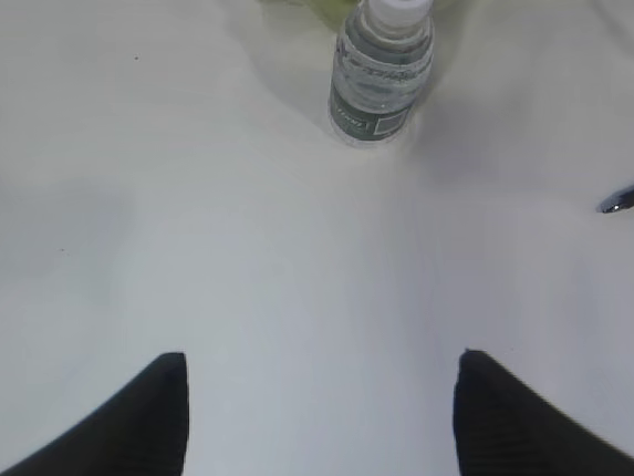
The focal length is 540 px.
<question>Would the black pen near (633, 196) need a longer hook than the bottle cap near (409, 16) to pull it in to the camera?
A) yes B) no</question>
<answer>A</answer>
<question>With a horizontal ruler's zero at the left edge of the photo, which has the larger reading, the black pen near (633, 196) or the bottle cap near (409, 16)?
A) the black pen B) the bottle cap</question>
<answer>A</answer>
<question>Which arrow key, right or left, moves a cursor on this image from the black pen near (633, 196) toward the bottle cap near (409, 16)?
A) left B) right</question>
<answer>A</answer>
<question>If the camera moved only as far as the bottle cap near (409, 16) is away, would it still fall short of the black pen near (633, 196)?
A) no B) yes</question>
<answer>B</answer>
